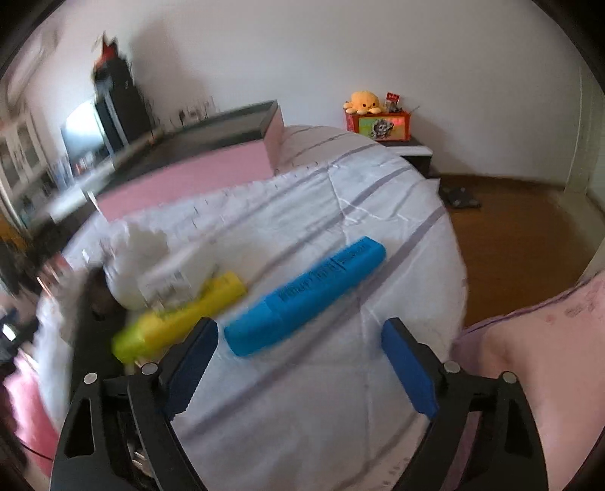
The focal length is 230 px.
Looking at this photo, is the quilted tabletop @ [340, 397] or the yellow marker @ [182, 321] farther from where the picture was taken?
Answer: My answer is the yellow marker.
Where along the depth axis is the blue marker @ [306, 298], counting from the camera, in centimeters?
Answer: Its depth is about 11.2 centimeters.
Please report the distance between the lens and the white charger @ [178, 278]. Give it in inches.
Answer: It's about 4.7 inches away.
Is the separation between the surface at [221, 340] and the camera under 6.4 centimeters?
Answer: Nope.
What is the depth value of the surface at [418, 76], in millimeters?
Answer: 889 millimeters or so.
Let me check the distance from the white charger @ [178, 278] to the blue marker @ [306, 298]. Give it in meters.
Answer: Around 0.073 meters.
